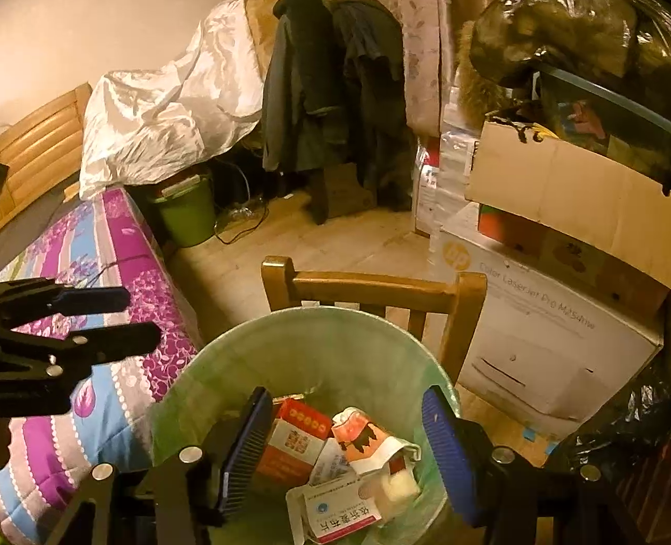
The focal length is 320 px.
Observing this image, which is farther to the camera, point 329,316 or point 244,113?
point 244,113

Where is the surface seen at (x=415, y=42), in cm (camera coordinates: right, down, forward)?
(26.3, -81.0, 87.1)

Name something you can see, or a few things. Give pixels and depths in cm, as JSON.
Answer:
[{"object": "lined bin", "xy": [305, 350], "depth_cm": 32.7}, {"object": "white medicine box", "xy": [340, 516], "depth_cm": 22.5}, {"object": "printer box", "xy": [544, 341], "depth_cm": 52.0}, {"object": "wooden chair", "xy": [373, 289], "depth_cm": 35.4}, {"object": "orange printed cup", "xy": [361, 433], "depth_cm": 30.0}, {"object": "red box", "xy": [294, 439], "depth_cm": 29.9}]

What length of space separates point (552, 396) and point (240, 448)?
729 millimetres

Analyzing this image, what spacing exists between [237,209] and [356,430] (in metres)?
1.452

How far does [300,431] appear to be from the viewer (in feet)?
1.001

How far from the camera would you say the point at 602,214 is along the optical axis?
0.312 meters

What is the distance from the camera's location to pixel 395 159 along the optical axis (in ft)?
4.185

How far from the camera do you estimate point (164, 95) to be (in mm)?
1232

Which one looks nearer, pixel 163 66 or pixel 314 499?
pixel 314 499

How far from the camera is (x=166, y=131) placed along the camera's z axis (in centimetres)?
113.4

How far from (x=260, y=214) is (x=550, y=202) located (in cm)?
144.5

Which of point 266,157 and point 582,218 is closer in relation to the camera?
point 582,218

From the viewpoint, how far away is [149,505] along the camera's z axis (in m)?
0.054

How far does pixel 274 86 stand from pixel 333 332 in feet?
3.411

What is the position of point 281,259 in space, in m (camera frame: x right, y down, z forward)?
(-0.062, -0.016, 0.369)

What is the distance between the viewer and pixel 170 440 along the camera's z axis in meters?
0.214

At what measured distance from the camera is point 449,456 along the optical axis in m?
0.080
